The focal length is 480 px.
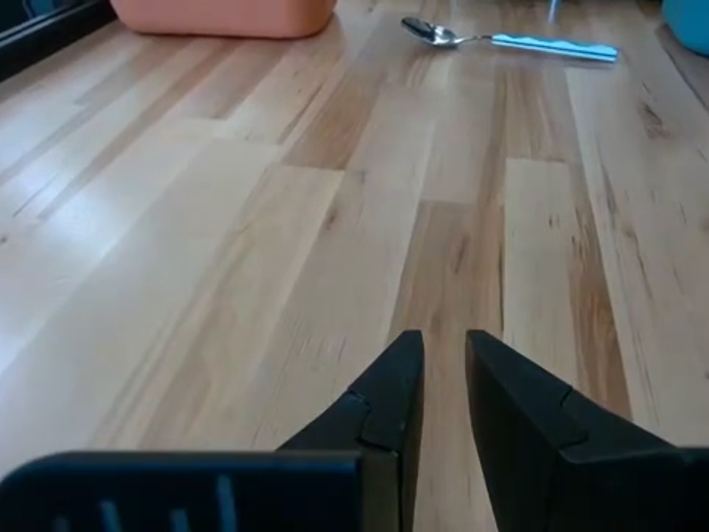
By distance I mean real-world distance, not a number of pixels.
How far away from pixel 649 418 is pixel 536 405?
11.4 centimetres

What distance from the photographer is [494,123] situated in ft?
0.98

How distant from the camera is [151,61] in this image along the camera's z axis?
0.39m

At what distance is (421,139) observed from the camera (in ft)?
0.95

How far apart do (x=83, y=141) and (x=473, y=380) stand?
29.9 centimetres

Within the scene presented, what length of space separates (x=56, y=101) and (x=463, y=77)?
285mm

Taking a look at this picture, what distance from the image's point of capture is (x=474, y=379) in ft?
0.30

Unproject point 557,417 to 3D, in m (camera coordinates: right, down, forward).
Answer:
(0.028, 0.021, 0.063)

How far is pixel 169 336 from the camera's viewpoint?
0.627 feet

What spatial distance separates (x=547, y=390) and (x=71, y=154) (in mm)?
309

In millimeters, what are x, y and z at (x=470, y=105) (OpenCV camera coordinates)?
(78, -108, 317)

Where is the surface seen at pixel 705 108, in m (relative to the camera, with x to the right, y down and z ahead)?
(0.239, -0.108, 0.302)

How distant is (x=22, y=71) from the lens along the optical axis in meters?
0.39

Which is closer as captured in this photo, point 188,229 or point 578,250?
point 578,250

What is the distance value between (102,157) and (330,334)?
19.4cm

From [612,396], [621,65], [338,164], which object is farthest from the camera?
[621,65]

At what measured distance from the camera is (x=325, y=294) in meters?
0.20

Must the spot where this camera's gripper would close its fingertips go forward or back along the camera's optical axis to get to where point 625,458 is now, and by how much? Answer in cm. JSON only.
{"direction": "back", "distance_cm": 6.5}

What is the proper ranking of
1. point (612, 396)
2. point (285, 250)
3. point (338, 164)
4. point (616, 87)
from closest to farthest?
point (612, 396), point (285, 250), point (338, 164), point (616, 87)

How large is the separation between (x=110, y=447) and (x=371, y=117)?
0.23m

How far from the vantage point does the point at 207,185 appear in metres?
0.27

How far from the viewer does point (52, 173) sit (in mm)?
281

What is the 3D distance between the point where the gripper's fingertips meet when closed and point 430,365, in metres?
0.07

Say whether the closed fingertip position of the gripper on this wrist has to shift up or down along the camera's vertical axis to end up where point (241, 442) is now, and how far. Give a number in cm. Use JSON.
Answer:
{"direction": "down", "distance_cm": 3.7}

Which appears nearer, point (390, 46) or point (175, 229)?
point (175, 229)

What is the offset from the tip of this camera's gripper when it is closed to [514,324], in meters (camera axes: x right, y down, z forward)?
(0.042, 0.003, 0.075)
